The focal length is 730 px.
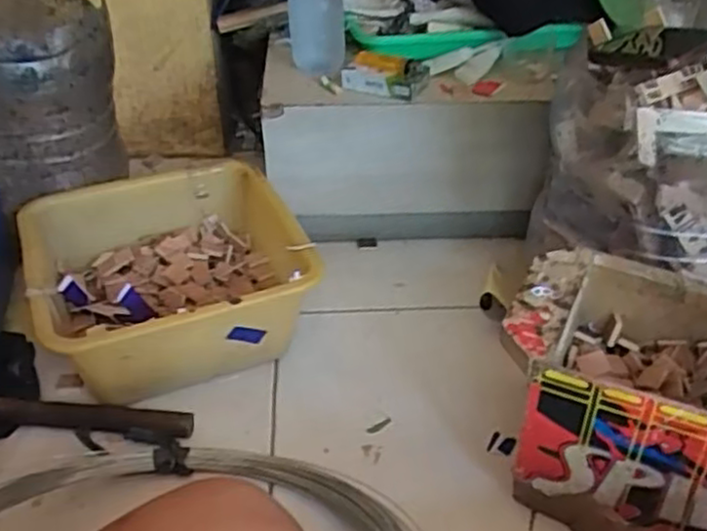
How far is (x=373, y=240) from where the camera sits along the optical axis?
38.07 inches

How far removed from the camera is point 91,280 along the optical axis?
83.0 cm

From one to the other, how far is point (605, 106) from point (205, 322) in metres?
0.436

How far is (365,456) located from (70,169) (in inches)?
18.08

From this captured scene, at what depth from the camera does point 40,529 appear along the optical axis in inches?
25.08

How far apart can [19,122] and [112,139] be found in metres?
0.132

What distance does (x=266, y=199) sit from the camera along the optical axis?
2.874 ft

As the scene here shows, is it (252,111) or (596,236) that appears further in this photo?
(252,111)

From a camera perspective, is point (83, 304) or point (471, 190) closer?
point (83, 304)

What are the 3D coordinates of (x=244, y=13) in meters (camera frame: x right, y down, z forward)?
(-0.155, -0.359, 1.037)

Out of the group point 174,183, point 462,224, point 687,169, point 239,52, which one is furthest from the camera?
point 239,52

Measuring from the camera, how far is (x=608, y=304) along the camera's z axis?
0.672 metres

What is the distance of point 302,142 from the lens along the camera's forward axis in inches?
34.03

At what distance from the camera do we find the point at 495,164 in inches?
35.52

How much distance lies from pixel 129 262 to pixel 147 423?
21.3 centimetres

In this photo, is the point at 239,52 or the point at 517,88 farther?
the point at 239,52

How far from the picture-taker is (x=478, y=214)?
0.941 meters

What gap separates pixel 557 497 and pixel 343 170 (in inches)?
18.18

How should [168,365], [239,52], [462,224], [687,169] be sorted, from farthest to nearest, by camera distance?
[239,52]
[462,224]
[168,365]
[687,169]

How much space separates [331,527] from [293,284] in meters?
0.222

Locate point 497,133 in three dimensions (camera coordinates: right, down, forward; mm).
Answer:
(174, -159, 877)

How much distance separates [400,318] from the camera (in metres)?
0.855

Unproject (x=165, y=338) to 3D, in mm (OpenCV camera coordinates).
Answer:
(-172, 66, 665)
